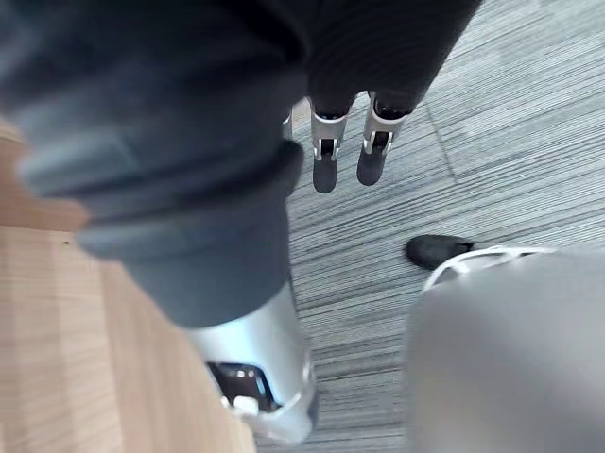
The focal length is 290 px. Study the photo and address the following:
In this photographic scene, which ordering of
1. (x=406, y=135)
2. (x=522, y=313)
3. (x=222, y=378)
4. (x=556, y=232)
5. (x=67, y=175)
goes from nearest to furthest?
(x=67, y=175) < (x=222, y=378) < (x=522, y=313) < (x=556, y=232) < (x=406, y=135)

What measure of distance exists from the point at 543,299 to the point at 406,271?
0.431 m

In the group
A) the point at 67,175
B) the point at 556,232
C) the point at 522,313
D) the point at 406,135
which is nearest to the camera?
the point at 67,175

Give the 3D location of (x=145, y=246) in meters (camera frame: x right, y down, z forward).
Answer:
(-0.031, 0.002, 0.061)

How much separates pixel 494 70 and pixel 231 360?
69.0 centimetres

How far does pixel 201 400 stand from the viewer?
0.669 m

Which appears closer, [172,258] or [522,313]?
[172,258]

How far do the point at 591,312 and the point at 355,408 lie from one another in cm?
56.2

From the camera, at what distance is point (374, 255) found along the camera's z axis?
601mm

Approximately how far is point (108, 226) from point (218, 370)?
0.232ft

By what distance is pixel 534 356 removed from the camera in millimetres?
125

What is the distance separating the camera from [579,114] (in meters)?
0.483

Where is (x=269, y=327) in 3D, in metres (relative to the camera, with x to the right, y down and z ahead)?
(-0.008, 0.032, 0.101)

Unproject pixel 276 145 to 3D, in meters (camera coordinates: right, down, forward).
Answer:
(-0.004, -0.021, 0.064)

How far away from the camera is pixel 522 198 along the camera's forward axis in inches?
19.93

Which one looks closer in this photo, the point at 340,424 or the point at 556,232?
the point at 556,232

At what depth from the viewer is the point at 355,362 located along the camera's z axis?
1.974 ft

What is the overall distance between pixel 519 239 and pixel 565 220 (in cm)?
7.3

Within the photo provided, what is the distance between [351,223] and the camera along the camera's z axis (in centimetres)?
62.6

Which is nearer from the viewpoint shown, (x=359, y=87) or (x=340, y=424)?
(x=359, y=87)

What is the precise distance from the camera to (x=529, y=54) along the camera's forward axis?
518mm

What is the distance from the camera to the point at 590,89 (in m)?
0.480

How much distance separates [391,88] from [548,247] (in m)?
0.573
